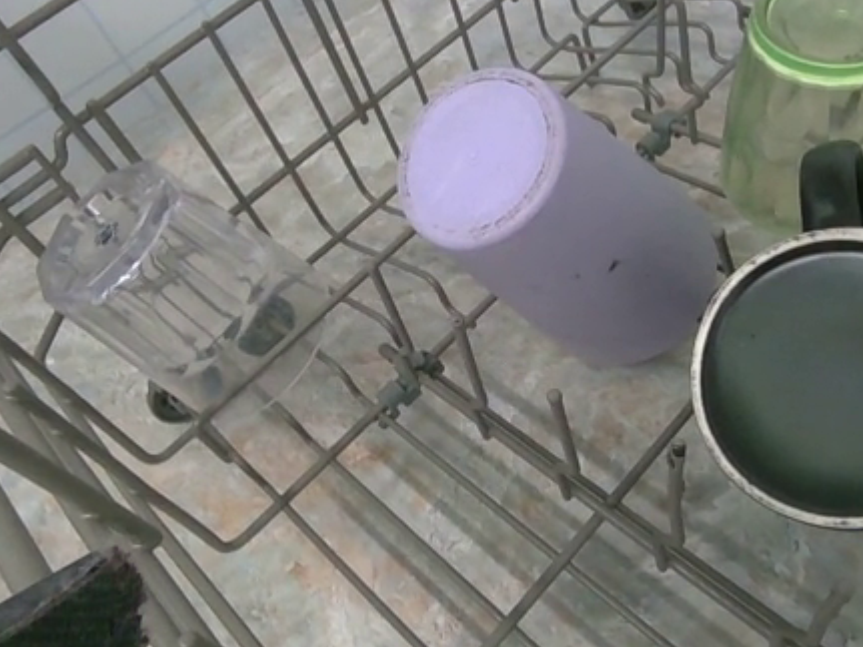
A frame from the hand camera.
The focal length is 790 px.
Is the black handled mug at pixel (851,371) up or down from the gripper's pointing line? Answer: down
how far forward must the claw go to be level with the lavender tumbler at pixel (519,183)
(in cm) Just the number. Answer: 15.3
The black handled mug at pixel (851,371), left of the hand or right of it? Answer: right
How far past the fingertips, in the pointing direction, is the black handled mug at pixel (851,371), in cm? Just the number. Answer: 10.6
